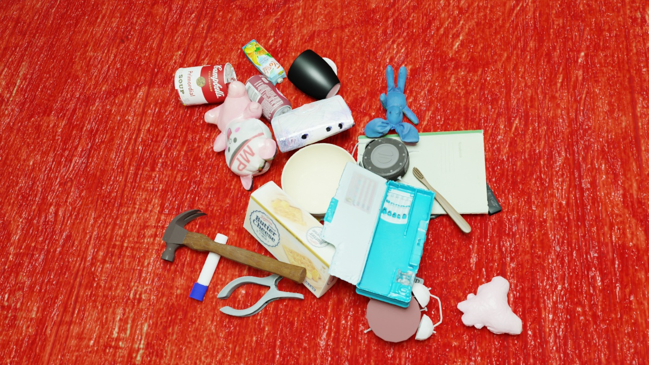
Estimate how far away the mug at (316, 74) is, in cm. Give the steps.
Edge pixels: (294, 59), (336, 94)
True size parallel to the image plane ≈ 12.0 cm
Size in pixels = √((336 − 294)² + (94 − 59)²) = 55 px
Focal length ≈ 470 px
Depth = focal length × true size ÷ size in pixels = 470 × 12.0 ÷ 55 = 102.5 cm
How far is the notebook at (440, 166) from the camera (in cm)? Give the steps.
Edge pixels: (401, 179), (486, 179)
True size parallel to the image plane ≈ 16.9 cm
Size in pixels = 486 − 401 = 85 px
Depth = focal length × true size ÷ size in pixels = 470 × 16.9 ÷ 85 = 93.4 cm
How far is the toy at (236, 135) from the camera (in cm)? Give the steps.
Edge pixels: (233, 81), (249, 190)
True size parallel to the image plane ≈ 23.3 cm
Size in pixels = √((249 − 233)² + (190 − 81)²) = 110 px
Depth = focal length × true size ÷ size in pixels = 470 × 23.3 ÷ 110 = 99.6 cm
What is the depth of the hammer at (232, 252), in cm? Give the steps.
Edge pixels: (166, 244), (305, 268)
True size parallel to the image plane ≈ 26.9 cm
Size in pixels = √((305 − 166)² + (268 − 244)²) = 141 px
Depth = focal length × true size ÷ size in pixels = 470 × 26.9 ÷ 141 = 89.7 cm
